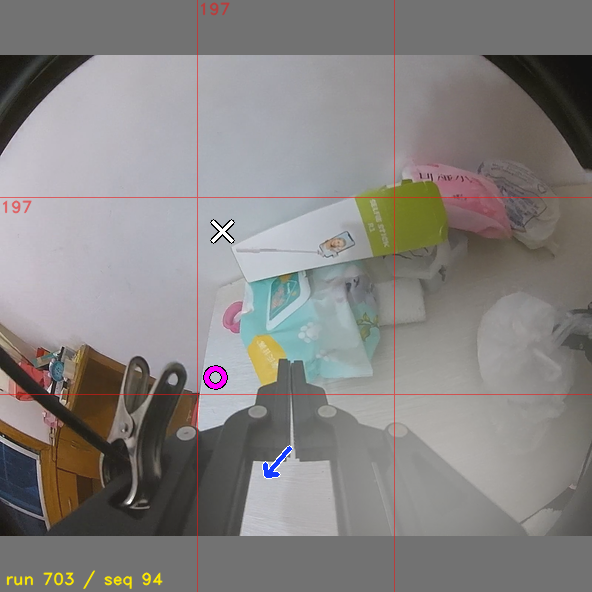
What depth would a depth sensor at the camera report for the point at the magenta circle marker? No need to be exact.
265 mm.
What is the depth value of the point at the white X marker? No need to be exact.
277 mm.
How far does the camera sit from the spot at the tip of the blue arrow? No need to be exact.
168 mm.
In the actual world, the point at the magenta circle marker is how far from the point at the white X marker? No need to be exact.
188 mm.
